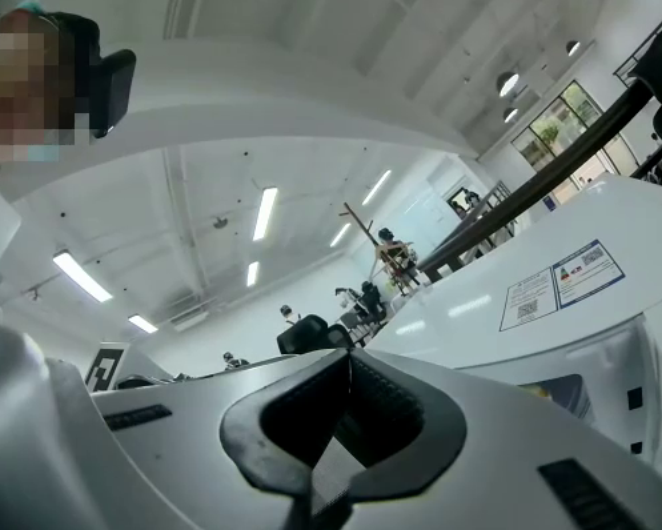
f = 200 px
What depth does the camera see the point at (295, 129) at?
1.16 metres
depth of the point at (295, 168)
3.39 metres
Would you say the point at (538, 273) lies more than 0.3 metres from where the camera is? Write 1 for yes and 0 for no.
0
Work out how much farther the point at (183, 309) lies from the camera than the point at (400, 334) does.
3.88 metres
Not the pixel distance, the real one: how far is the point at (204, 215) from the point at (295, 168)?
1.75 metres
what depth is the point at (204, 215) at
3.06 metres
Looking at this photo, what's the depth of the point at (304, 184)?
3.84 metres
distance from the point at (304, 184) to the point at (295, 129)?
2.78 metres
